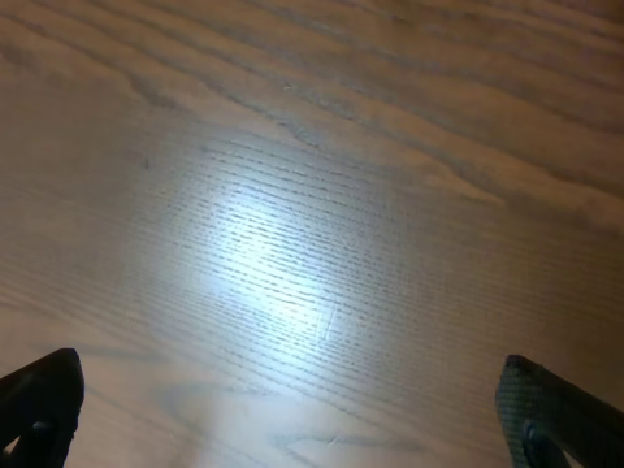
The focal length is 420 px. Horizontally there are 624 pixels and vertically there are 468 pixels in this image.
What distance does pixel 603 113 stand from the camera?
19.5 centimetres

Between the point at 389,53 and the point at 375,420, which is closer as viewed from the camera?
the point at 389,53

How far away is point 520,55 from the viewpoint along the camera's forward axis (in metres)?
0.19

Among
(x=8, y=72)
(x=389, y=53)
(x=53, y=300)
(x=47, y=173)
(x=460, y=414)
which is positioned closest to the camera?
(x=389, y=53)

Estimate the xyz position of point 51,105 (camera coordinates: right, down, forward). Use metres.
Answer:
(-0.153, -0.075, 0.238)

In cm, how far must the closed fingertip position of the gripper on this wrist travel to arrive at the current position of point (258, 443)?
26.5

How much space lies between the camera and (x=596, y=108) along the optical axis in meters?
0.20

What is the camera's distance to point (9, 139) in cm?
25.2

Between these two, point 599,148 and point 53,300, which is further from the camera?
point 53,300

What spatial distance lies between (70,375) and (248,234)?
0.17 meters

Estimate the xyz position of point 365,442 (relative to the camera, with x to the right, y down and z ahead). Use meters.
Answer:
(0.038, 0.149, 0.304)

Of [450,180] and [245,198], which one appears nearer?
[450,180]

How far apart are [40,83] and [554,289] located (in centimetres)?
31.0

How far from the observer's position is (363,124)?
0.21m

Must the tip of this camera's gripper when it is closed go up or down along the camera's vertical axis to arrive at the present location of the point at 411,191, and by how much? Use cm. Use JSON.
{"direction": "up", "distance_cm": 5.7}

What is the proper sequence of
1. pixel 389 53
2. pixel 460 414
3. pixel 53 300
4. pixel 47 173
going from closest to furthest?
pixel 389 53 < pixel 47 173 < pixel 460 414 < pixel 53 300

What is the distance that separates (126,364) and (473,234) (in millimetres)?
262

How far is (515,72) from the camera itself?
19.4 centimetres

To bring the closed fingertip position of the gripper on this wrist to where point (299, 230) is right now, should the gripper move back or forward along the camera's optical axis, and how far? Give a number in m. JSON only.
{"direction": "forward", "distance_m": 0.149}

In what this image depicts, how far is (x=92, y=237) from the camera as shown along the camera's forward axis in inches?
10.66

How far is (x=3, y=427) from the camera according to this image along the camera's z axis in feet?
0.22

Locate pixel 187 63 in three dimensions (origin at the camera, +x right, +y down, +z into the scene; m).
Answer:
(-0.065, -0.089, 0.215)

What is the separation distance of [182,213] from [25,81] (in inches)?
4.65

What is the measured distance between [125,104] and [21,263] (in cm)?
15.3

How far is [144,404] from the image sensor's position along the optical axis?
0.33 meters

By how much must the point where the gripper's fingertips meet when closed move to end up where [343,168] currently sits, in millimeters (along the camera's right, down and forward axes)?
(22, -69, 130)

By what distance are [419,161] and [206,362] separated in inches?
7.87
